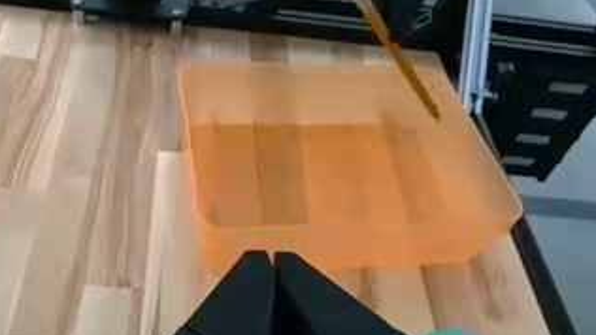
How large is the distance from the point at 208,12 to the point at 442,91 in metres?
0.268

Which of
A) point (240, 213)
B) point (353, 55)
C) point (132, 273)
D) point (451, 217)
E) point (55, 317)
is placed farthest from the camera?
point (353, 55)

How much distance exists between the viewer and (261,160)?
55.8 cm

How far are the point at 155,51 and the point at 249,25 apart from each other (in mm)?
119

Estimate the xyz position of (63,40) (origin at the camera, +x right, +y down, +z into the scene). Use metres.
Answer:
(-0.246, -0.134, 0.617)

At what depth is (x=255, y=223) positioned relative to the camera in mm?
506

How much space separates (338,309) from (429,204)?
497 mm

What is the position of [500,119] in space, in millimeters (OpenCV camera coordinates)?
(255, -61, 815)

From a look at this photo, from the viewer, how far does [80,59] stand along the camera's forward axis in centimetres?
60.1

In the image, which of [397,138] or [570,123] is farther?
[570,123]

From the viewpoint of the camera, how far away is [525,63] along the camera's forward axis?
762 mm

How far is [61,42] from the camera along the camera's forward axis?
2.015ft

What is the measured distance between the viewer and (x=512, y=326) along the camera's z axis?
494mm

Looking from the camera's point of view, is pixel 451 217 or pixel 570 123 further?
pixel 570 123

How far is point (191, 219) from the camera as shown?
49.5 centimetres

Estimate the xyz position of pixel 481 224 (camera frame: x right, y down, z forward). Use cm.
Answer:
(13.7, 4.4, 48.1)

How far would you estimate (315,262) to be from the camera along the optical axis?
479 mm

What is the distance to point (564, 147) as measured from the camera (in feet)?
2.825

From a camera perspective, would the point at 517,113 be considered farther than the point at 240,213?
Yes

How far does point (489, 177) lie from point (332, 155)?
0.141m

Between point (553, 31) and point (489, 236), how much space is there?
0.406 m

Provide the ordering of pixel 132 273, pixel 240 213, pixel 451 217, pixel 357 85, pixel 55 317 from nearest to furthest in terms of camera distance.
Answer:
pixel 55 317, pixel 132 273, pixel 240 213, pixel 451 217, pixel 357 85

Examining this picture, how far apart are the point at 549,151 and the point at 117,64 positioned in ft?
1.917
